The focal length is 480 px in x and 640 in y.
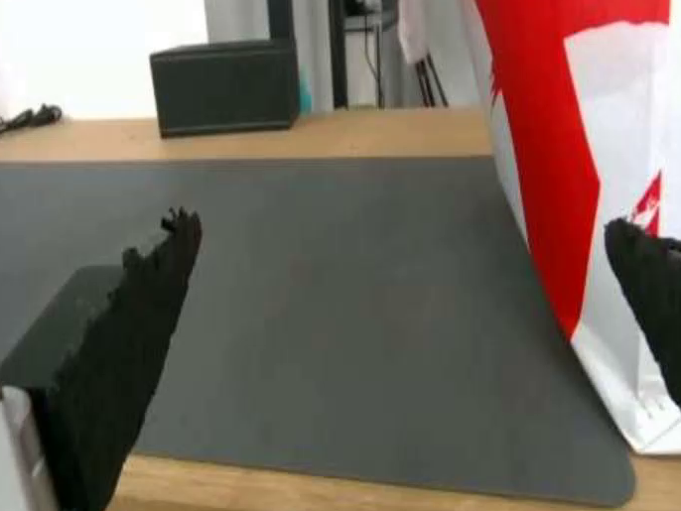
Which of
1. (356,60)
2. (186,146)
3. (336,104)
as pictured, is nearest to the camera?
(186,146)

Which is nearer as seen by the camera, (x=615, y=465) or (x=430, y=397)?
(x=615, y=465)

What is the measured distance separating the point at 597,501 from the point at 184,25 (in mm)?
852

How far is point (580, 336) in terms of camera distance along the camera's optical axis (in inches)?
9.21

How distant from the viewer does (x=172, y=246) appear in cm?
11.2

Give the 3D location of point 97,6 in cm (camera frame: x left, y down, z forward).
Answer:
(43.9, -34.0, 87.8)

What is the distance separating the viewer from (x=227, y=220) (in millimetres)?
459

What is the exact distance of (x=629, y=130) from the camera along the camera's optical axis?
0.19 m

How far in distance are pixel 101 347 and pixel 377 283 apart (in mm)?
269

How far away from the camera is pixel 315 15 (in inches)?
57.71

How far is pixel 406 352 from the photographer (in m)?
0.28

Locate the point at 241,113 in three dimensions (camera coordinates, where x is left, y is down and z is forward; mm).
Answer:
(149, -162, 732)

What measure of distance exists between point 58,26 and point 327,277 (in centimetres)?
81.8

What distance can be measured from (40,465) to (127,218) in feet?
1.46

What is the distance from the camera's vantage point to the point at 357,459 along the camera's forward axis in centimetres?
22.6

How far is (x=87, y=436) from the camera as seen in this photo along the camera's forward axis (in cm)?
8.2

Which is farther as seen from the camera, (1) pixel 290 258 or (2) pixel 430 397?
(1) pixel 290 258

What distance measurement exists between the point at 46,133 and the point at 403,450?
865 millimetres

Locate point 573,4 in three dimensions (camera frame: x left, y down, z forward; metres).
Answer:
(-0.097, -0.078, 0.193)

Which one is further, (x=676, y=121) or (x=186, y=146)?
(x=186, y=146)

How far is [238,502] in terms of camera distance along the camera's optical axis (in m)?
0.22

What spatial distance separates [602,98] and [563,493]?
0.410ft

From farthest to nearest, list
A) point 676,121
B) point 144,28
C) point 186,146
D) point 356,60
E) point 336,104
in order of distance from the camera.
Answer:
point 356,60
point 336,104
point 144,28
point 186,146
point 676,121
